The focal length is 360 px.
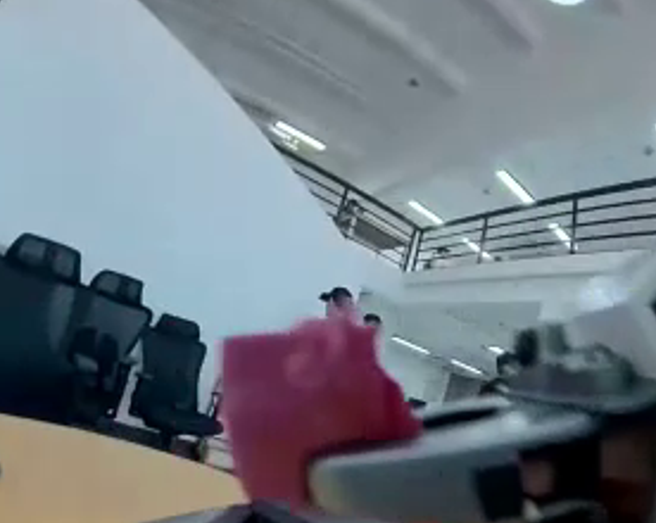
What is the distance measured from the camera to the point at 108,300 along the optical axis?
1974 mm

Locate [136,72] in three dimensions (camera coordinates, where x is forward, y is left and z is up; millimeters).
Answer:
(2691, 1535, 1687)

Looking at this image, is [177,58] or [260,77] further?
[260,77]

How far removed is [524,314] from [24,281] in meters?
5.024

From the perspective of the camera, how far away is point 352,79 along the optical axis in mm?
6827

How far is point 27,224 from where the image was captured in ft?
6.916

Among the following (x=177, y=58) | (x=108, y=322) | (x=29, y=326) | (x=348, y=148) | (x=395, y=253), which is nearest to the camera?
(x=29, y=326)

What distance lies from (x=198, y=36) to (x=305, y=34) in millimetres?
2091

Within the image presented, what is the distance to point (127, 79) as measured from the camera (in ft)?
8.672

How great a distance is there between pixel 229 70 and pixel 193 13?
1.452 meters

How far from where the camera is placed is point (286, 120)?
27.043ft

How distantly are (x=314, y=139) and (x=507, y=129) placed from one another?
13.754ft

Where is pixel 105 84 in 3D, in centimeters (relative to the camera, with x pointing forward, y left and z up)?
(253.5, 173.8, 155.2)

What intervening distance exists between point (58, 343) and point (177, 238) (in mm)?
1516

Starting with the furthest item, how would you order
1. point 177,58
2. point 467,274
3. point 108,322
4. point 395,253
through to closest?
point 395,253, point 467,274, point 177,58, point 108,322

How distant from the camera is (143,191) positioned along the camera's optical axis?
2.630 m

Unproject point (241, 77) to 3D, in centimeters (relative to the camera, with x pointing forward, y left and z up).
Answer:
(725.1, 168.0, 395.3)

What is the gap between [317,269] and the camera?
346.3 centimetres

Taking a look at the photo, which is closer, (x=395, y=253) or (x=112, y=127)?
(x=112, y=127)

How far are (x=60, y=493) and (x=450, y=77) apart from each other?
7181mm

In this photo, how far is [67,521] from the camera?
248 millimetres

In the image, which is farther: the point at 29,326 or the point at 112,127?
the point at 112,127

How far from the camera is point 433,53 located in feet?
19.263
